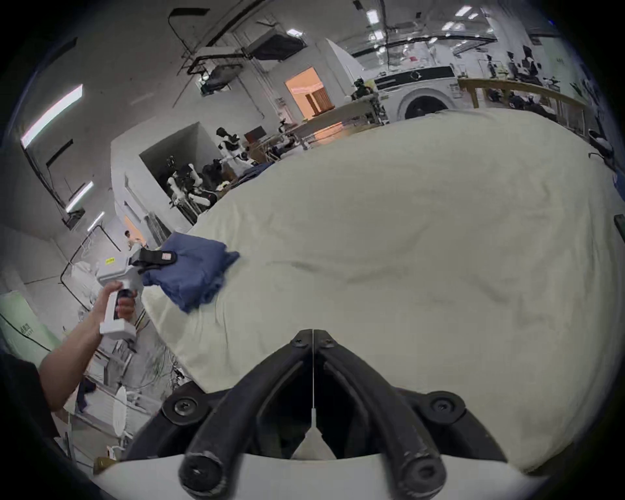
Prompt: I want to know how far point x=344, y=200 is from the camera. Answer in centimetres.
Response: 32.9 cm

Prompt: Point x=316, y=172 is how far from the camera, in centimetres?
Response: 53.5 cm

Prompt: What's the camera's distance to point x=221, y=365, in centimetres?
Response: 18.8 cm

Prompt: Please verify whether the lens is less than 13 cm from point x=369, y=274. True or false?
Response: False

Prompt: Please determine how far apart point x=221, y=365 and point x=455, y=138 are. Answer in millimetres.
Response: 665 mm

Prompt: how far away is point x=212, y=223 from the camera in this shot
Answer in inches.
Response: 27.6 in

